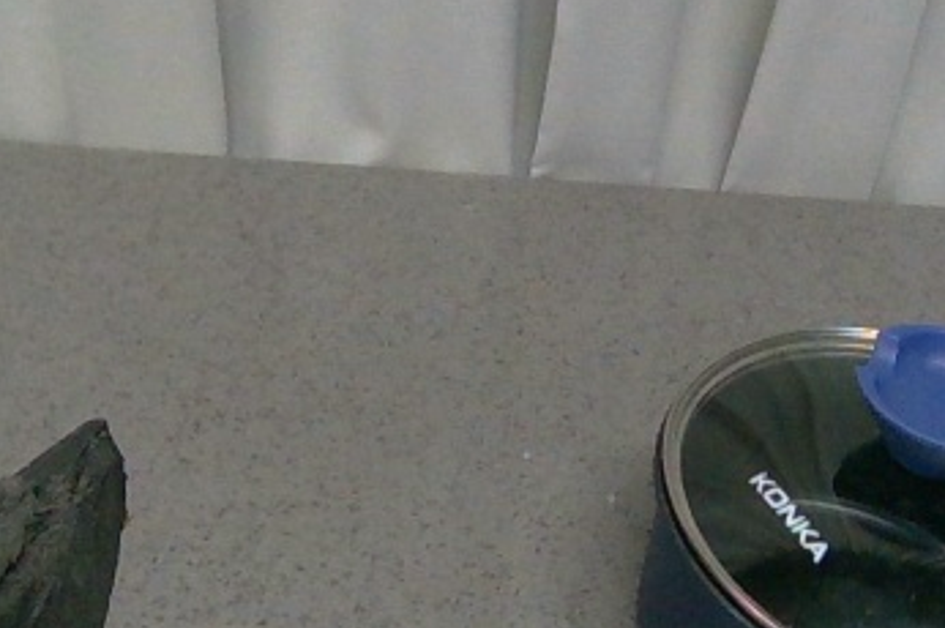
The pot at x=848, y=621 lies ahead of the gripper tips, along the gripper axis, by 0.15 meters.
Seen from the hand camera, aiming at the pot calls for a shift down.
